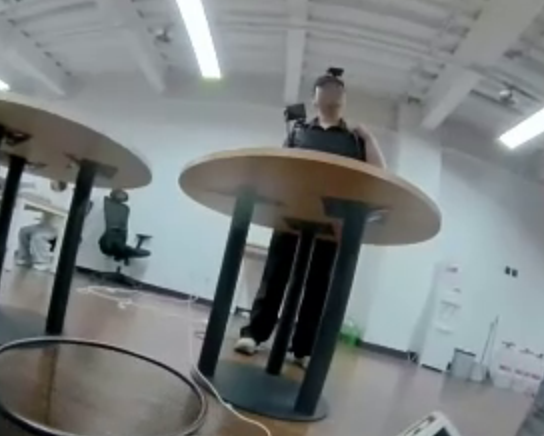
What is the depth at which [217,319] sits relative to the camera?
1093 millimetres

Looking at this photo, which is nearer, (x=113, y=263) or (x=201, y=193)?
(x=201, y=193)

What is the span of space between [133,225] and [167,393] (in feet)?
12.378

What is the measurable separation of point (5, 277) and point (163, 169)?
244.7 centimetres

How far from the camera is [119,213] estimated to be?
11.190 ft

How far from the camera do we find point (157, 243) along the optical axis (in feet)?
11.992

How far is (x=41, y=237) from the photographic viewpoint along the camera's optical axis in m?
2.756

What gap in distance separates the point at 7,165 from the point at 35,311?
30.78 inches

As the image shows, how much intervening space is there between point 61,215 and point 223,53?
273.9 centimetres

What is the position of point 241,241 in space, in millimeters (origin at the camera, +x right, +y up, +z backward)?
(-115, -86, -1169)

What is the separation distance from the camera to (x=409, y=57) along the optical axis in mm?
3249

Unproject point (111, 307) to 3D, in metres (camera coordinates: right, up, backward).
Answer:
(-1.115, -0.608, -1.852)

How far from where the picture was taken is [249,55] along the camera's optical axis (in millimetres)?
3662

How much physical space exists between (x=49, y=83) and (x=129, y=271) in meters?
3.142

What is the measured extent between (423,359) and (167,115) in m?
4.305

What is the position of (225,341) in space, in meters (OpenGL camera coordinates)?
(-0.275, -0.792, -1.846)

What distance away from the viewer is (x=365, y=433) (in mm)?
922

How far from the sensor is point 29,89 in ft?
12.982

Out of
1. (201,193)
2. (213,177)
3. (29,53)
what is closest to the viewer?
(213,177)

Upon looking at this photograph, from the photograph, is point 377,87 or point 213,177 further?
point 377,87

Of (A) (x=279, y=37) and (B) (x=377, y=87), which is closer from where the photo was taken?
(A) (x=279, y=37)

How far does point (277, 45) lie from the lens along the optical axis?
3446 mm

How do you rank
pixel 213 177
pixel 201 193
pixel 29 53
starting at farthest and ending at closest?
pixel 29 53, pixel 201 193, pixel 213 177
